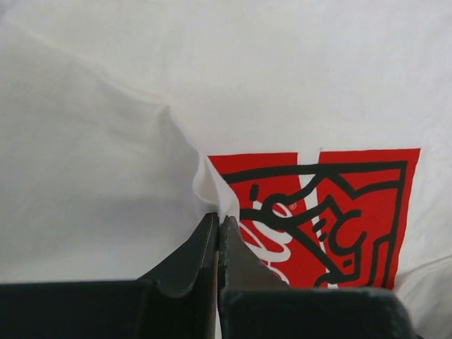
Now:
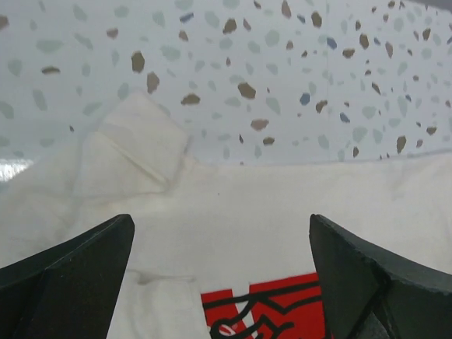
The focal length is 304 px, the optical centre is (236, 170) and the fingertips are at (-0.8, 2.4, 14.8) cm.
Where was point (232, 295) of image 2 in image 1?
[296, 163]
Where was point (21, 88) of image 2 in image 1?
out of view
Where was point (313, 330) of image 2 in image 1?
[379, 223]
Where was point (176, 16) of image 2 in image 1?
out of view
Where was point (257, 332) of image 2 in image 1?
[319, 217]
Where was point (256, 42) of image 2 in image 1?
out of view
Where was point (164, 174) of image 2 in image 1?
out of view
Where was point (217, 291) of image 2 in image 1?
[279, 154]
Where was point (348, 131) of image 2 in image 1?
out of view
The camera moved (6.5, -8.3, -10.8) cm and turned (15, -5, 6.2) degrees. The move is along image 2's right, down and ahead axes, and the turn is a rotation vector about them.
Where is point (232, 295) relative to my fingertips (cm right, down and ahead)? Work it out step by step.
Match in image 1: (296, 163)
Lens distortion: small
Without the rotation = (296, 163) rotated by (-15, 5, -6.2) degrees = (329, 236)
Disparity in x = 329 - 232 = 97 px
Pixels from centre = 329 - 236 = 93 px
Depth = (focal length * move right - pixels from centre * move ahead) / disparity = (304 * 6.5 - 93 * (-10.8)) / 97 = (1976 - (-1004.4)) / 97 = 2980.4 / 97 = 30.7 cm
Right of the camera = (x - centre x) * depth / focal length = (232 - 236) * 30.7 / 304 = -0.4 cm
Down from the camera = (y - centre y) * depth / focal length = (295 - 170) * 30.7 / 304 = 12.6 cm
Offset = (right, down, depth) - fingertips = (-0.4, 12.6, 30.7) - (-0.8, 2.4, 14.8) = (0.4, 10.2, 15.9) cm
Would closing now pinch that exact spot? no
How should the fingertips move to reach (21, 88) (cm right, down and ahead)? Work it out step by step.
Match in image 1: out of view, so can't triangulate
Estimated depth: about 25.6 cm
Right of the camera: about -18.4 cm
Down from the camera: about -7.0 cm
Offset = (right, down, depth) - fingertips = (-18.4, -7.0, 25.6) - (-0.8, 2.4, 14.8) = (-17.6, -9.4, 10.8) cm
Would closing now pinch that exact spot? no
